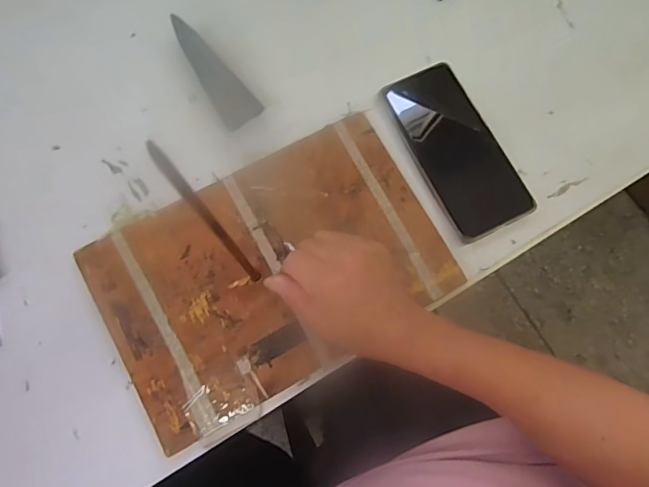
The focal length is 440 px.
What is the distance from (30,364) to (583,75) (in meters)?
0.57

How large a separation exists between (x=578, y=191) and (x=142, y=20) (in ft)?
1.44

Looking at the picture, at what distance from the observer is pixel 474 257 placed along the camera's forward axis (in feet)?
1.27

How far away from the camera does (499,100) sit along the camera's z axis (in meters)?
0.42

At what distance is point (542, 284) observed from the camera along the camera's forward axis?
117.8cm

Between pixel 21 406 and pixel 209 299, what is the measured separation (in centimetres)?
16.8

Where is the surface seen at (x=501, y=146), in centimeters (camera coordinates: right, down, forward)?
(16.0, -8.7, 40.2)

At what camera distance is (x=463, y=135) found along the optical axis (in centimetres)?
40.0

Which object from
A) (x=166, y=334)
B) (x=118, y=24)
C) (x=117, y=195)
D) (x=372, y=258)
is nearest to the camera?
(x=372, y=258)

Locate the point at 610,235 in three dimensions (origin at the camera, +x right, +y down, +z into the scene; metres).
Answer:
(0.790, -0.021, 1.228)

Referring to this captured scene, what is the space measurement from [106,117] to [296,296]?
251 mm

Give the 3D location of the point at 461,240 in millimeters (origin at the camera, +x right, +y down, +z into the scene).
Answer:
(119, -2, 386)

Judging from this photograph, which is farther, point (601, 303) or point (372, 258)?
point (601, 303)

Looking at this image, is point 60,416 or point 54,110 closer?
point 60,416

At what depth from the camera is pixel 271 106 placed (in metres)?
0.41

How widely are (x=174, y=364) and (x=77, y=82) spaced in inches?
10.98

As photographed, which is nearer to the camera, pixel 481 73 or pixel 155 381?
pixel 155 381

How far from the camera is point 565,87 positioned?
0.44 meters

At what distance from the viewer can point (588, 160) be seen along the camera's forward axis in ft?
1.37

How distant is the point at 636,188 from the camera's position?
3.953ft

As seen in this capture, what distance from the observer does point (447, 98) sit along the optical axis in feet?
1.35

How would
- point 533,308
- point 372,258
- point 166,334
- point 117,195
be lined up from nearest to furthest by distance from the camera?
1. point 372,258
2. point 166,334
3. point 117,195
4. point 533,308

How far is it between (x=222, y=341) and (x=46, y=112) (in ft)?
0.88
